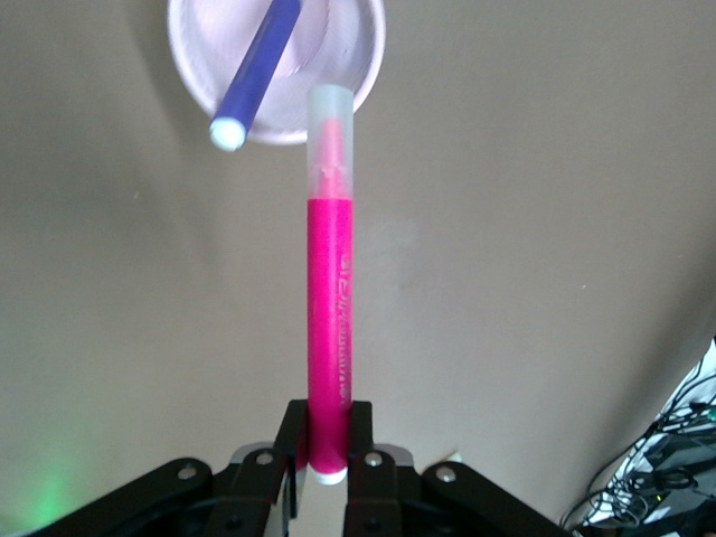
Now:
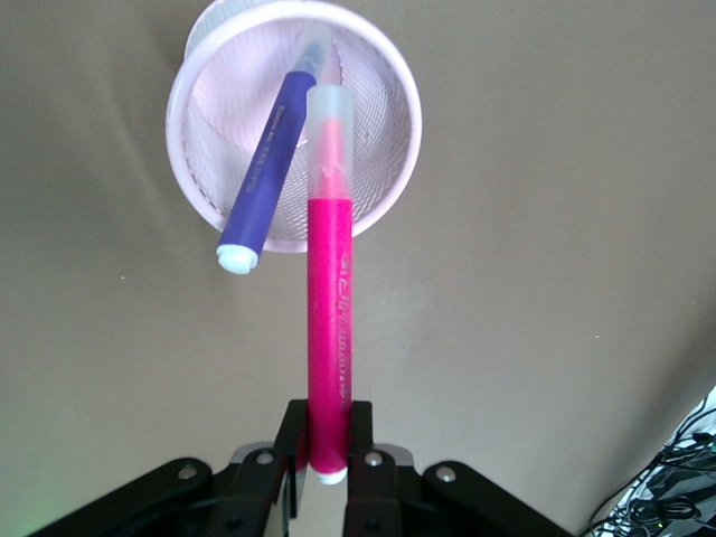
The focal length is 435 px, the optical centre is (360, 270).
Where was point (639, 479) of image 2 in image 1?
[635, 447]
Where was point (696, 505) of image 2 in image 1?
[694, 476]
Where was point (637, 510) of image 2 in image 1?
[635, 482]
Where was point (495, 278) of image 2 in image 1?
[479, 216]
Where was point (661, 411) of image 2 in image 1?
[655, 373]
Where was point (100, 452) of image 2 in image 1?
[115, 369]
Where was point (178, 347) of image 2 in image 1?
[185, 267]
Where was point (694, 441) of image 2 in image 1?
[690, 410]
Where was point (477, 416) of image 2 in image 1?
[468, 363]
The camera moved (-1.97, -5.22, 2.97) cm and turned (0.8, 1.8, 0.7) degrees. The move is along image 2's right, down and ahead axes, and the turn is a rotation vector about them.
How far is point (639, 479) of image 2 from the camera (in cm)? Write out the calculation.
Same point in image 1: (635, 447)
Lens distortion: small
With the camera's turn undone = (635, 447) rotated by (-0.8, -1.8, -0.7) degrees = (620, 447)
Disparity in y = 447 - 479 = -32 px
Pixels from centre = 447 - 270 = 177 px
Depth = (focal length * move down - pixels from centre * move ahead) / disparity = (435 * (-5.22) - 177 * 2.97) / (-32) = (-2270.7 - 525.69) / (-32) = -2796.39 / (-32) = 87.4 cm
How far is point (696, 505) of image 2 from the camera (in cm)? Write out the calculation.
Same point in image 1: (694, 476)
Lens distortion: small
With the camera's turn undone = (694, 476) rotated by (-0.8, -1.8, -0.7) degrees = (677, 475)
Disparity in y = 475 - 505 = -30 px
Pixels from centre = 475 - 270 = 205 px
Depth = (focal length * move down - pixels from centre * move ahead) / disparity = (435 * (-5.22) - 205 * 2.97) / (-30) = (-2270.7 - 608.85) / (-30) = -2879.55 / (-30) = 96.0 cm
